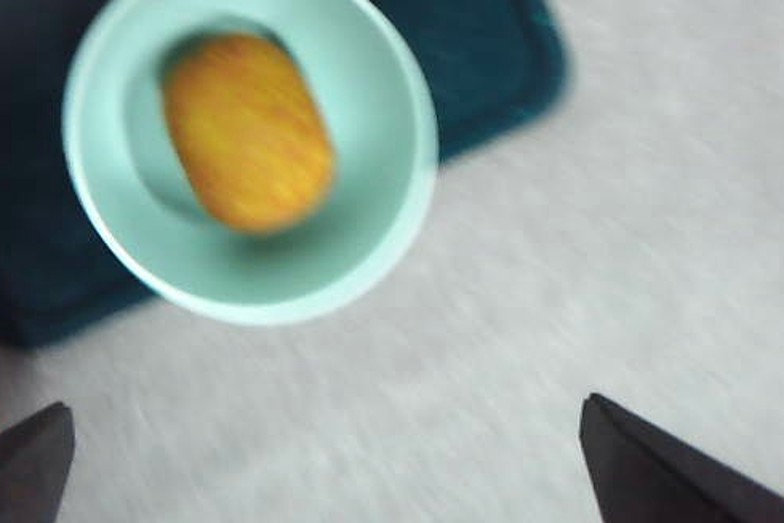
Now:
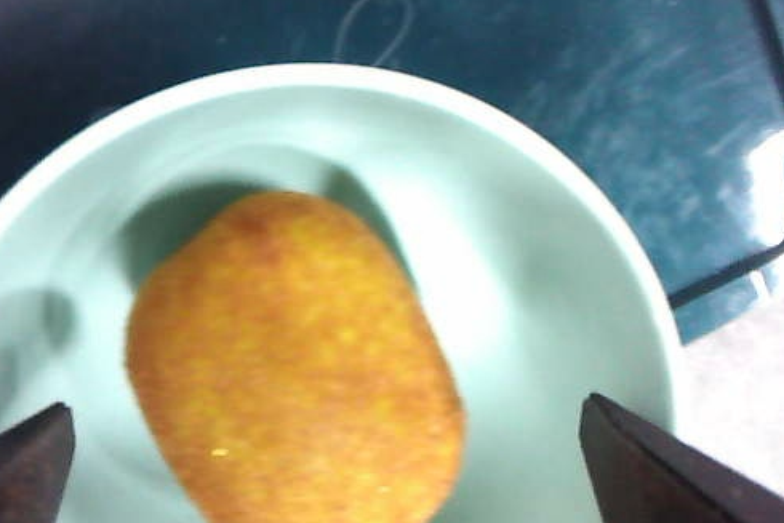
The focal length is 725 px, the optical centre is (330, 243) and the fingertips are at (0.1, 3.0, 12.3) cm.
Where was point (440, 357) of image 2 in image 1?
[318, 115]
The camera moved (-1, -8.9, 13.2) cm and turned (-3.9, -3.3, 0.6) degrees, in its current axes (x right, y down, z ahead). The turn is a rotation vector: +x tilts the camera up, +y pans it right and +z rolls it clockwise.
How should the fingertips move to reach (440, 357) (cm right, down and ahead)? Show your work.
Same point in image 1: (318, 115)
Lens distortion: small
Without the rotation = (318, 115) rotated by (3.9, 3.3, -0.6) degrees = (358, 63)
Parallax in y = 63 - 357 = -294 px
Pixels from centre = 63 - 243 = -180 px
Depth = (focal length * move down - pixels from centre * move ahead) / parallax = (725 * (-8.9) - (-180) * 13.2) / (-294) = (-6452.5 - (-2376)) / (-294) = -4076.5 / (-294) = 13.9 cm
Right of the camera = (x - centre x) * depth / focal length = (440 - 330) * 13.9 / 725 = 2.1 cm
Down from the camera = (y - centre y) * depth / focal length = (357 - 243) * 13.9 / 725 = 2.2 cm
From the fingertips = (right, down, depth) - fingertips = (2.1, 2.2, 13.9) - (0.1, 3.0, 12.3) = (2.0, -0.8, 1.6) cm
Between the fingers? no
